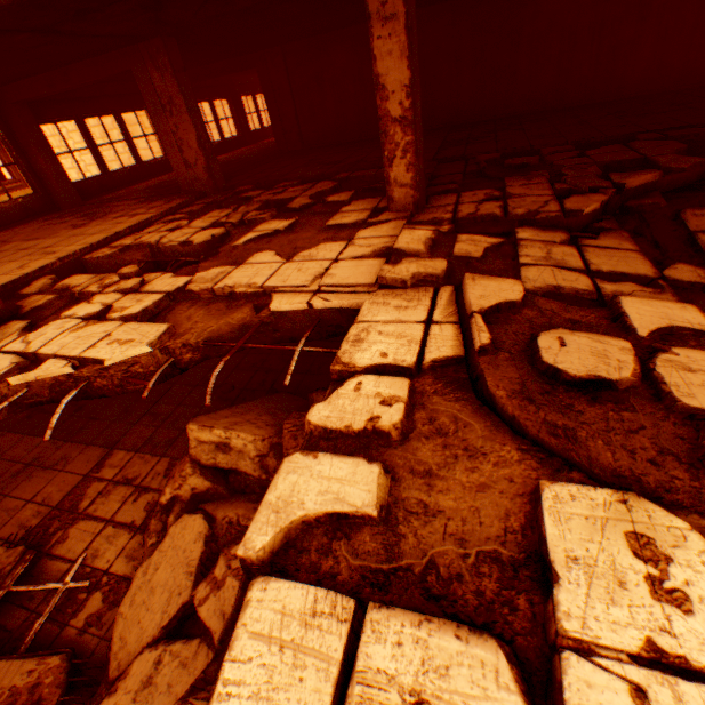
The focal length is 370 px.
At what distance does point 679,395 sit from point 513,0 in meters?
11.1

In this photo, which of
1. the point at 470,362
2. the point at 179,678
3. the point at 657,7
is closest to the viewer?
the point at 470,362

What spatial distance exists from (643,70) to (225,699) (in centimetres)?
1303

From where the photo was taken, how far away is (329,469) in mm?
1686

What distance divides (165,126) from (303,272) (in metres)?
6.66

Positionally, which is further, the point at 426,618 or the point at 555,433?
the point at 555,433

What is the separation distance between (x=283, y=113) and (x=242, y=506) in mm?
11835

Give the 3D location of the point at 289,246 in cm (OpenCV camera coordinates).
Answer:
(-77, -131, 449)

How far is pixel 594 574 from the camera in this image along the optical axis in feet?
3.81

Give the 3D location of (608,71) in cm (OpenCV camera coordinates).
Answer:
(624, -685, 873)

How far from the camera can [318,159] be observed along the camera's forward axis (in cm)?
948

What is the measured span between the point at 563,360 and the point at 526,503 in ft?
2.90

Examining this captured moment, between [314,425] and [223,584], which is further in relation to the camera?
[223,584]

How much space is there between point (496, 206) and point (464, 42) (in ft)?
26.4

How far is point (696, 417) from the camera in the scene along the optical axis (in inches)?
67.2

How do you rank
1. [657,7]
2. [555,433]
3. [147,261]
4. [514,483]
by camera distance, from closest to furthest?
[514,483] < [555,433] < [147,261] < [657,7]

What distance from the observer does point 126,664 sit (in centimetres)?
344

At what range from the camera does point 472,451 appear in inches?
66.9

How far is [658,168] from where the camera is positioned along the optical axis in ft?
13.9

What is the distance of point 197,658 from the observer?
310 cm

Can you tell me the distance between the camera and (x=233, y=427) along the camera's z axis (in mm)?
4165

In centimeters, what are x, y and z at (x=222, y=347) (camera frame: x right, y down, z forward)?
(-117, -4, 329)

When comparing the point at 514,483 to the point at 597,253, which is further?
the point at 597,253
